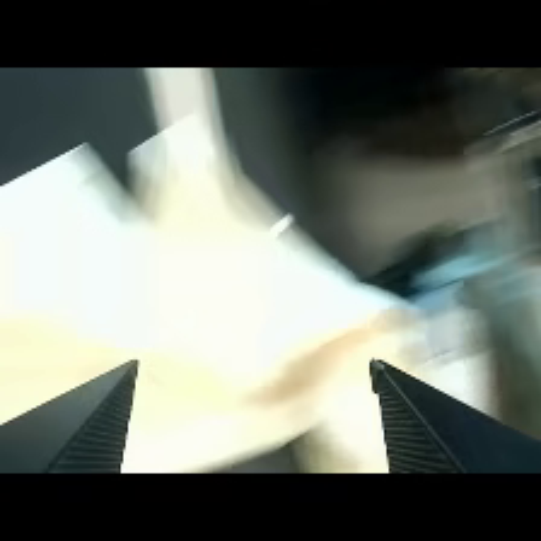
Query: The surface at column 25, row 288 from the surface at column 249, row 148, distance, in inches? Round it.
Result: Roughly 9 in
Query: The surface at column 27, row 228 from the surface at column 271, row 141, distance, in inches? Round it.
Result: Roughly 9 in
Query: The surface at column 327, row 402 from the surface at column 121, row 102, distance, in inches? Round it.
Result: Roughly 11 in
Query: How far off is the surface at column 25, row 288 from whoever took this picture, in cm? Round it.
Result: Roughly 36 cm
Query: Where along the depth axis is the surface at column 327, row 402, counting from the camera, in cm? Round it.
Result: Roughly 49 cm
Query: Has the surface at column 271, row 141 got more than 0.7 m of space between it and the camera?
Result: No
